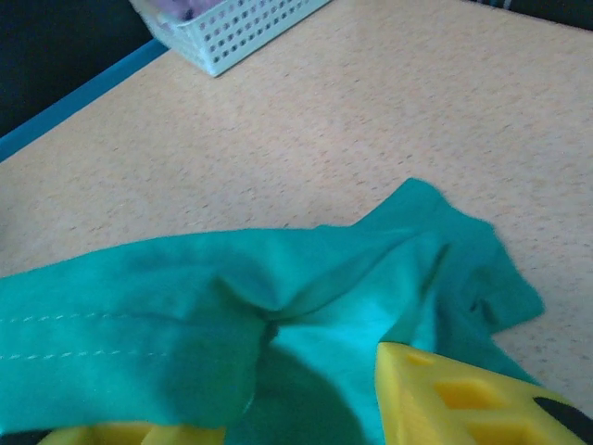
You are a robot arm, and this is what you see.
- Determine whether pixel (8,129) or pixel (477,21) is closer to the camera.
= pixel (477,21)
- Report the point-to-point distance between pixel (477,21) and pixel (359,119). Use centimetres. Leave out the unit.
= 22.0
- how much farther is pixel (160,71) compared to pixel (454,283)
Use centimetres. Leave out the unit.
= 27.7
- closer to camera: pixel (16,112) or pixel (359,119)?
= pixel (359,119)
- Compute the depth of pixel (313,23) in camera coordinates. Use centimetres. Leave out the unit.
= 52.7
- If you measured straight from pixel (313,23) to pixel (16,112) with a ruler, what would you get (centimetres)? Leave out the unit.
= 46.9
